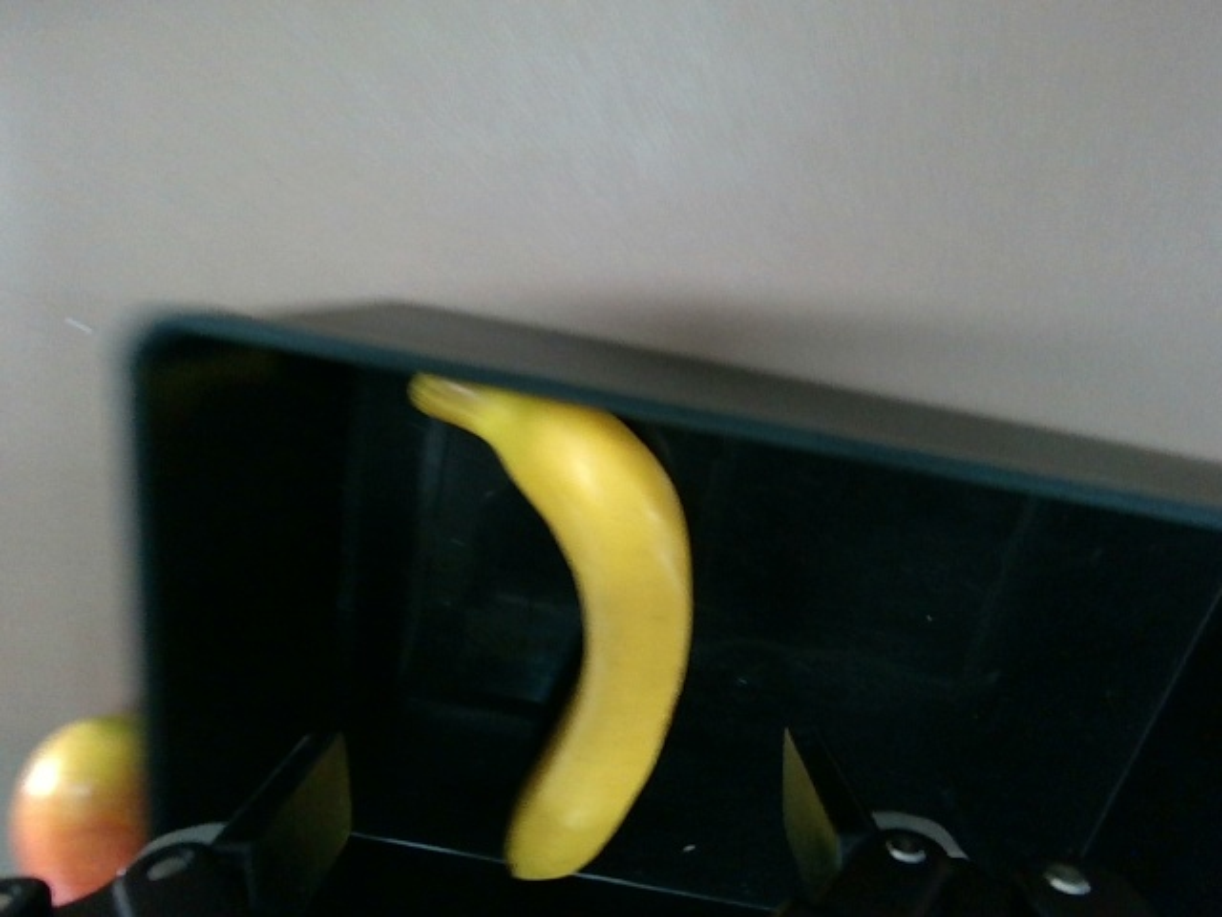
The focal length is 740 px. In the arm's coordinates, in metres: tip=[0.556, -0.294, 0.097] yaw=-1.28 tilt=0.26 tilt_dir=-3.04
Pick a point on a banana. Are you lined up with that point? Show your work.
Banana: at (596, 486)
Going straight down, the gripper lands at: (593, 596)
Offset right in the picture ≈ 0.001 m
Offset up in the picture ≈ 0.036 m
Picture right, in the arm's axes = (cos(yaw), sin(yaw)) = (cos(-1.28), sin(-1.28)) = (0.287, -0.958)
Picture up, in the arm's axes = (-sin(yaw), cos(yaw)) = (0.958, 0.287)
Move = offset right × picture right + offset up × picture up = 0.001 × (0.287, -0.958) + 0.036 × (0.958, 0.287) = (0.035, 0.009) m
Target = tip + move = (0.556, -0.294) + (0.035, 0.009) = (0.591, -0.285) m
Length of the move = √(0.035² + 0.009²) = 0.036 m
Lined up (within 0.02 m)? 0.036 ≥ 0.02, so no
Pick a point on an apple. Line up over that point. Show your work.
Apple: at (79, 816)
Going straight down, the gripper lands at: (593, 596)
Offset right in the picture ≈ -0.182 m
Offset up in the picture ≈ -0.083 m
Picture right, in the arm's axes = (cos(yaw), sin(yaw)) = (cos(-1.28), sin(-1.28)) = (0.287, -0.958)
Picture up, in the arm's axes = (-sin(yaw), cos(yaw)) = (0.958, 0.287)
Move = offset right × picture right + offset up × picture up = -0.182 × (0.287, -0.958) + (-0.083) × (0.958, 0.287) = (-0.132, 0.151) m
Target = tip + move = (0.556, -0.294) + (-0.132, 0.151) = (0.424, -0.143) m
Length of the move = √((-0.132)² + 0.151²) = 0.201 m
Already lined up (within 0.02 m)? 0.201 ≥ 0.02, so no
